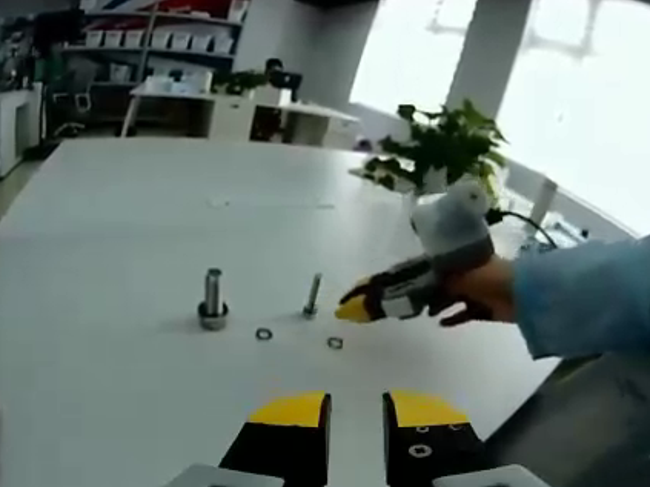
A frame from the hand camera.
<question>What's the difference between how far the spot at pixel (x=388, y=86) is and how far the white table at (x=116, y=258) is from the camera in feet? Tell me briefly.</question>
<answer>Roughly 10.9 ft farther from the camera.</answer>
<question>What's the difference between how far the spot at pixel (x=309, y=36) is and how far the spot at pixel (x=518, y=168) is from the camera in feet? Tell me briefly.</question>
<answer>Roughly 8.9 ft farther from the camera.</answer>
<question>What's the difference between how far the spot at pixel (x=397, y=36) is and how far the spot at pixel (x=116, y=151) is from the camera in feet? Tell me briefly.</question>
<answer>Roughly 8.9 ft farther from the camera.</answer>
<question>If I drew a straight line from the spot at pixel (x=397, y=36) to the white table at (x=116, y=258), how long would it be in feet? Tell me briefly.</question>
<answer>About 14.1 ft, straight-line.</answer>
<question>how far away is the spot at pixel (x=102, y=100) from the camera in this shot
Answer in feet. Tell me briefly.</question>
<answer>It's 12.8 ft away.</answer>
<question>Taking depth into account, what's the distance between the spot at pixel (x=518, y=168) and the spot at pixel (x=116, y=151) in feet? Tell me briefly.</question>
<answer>Straight line: 8.8 ft.</answer>
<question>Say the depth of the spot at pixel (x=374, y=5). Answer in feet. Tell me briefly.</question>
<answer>It's about 12.4 ft away.</answer>
